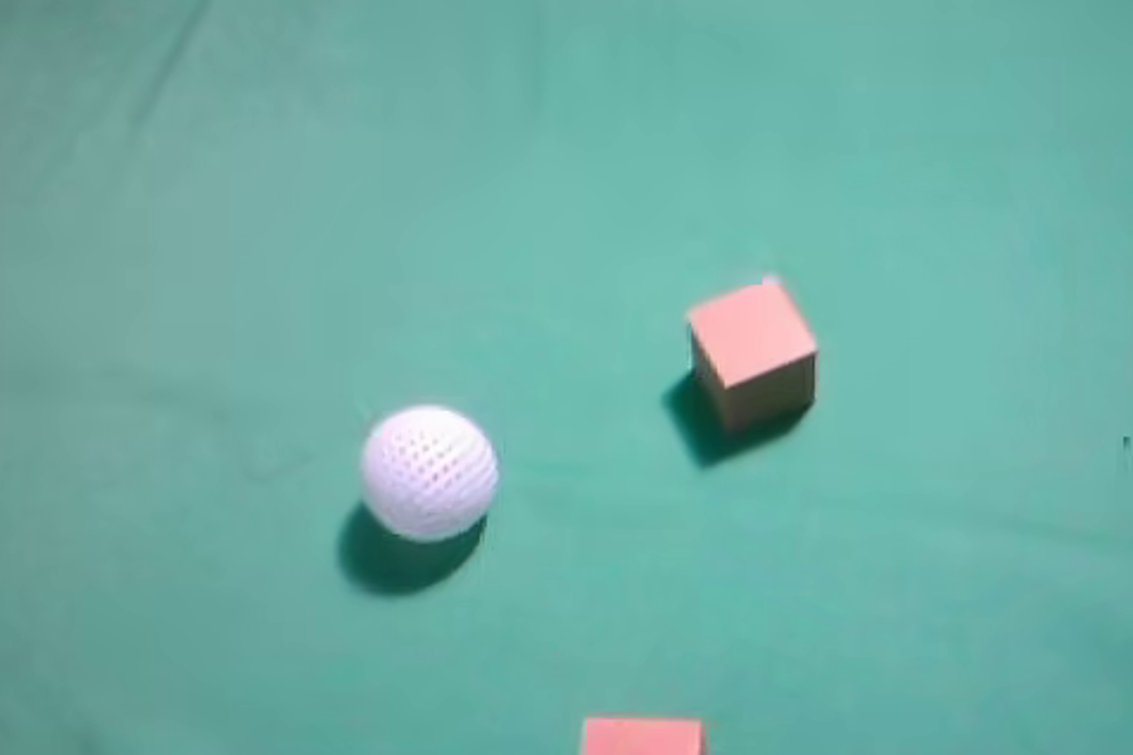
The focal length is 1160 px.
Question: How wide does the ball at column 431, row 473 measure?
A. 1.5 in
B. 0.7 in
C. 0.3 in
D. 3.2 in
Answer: A.

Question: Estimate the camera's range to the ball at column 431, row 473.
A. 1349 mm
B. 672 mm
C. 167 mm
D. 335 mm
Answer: D.

